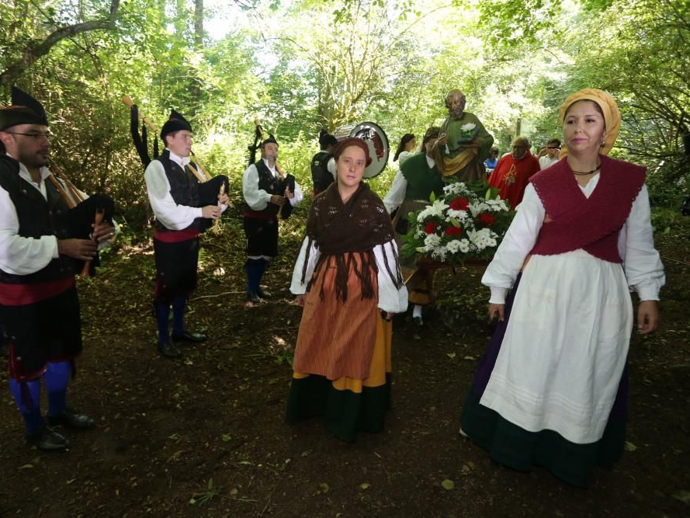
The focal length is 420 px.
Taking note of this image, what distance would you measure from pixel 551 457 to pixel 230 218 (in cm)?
806

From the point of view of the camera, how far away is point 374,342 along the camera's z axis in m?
3.08

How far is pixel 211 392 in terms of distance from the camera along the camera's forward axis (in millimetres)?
3998

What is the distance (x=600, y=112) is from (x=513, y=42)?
30.6 ft

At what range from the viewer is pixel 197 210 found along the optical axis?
13.6 feet

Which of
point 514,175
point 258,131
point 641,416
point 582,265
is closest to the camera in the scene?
point 582,265

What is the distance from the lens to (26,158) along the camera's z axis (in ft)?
8.86

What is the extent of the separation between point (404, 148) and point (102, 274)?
536cm

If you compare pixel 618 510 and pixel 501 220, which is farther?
pixel 501 220

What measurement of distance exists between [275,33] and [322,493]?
45.1 ft

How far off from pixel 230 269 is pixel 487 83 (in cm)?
1603

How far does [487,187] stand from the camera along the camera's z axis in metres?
4.83

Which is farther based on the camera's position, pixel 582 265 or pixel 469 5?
pixel 469 5

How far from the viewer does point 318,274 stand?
125 inches

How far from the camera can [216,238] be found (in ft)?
27.8

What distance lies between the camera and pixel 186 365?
443 cm

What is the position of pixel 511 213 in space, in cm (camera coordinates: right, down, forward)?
(181, -50, 461)

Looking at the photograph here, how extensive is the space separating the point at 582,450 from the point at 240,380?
3003 mm

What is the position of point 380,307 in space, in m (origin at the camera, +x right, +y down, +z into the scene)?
(0.26, 0.36, 3.05)

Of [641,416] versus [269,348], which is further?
[269,348]

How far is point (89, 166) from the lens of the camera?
7426mm

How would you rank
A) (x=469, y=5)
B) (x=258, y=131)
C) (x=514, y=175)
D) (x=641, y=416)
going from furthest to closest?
(x=469, y=5)
(x=514, y=175)
(x=258, y=131)
(x=641, y=416)

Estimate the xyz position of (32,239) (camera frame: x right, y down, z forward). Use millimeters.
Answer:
(-2038, -127, 2624)
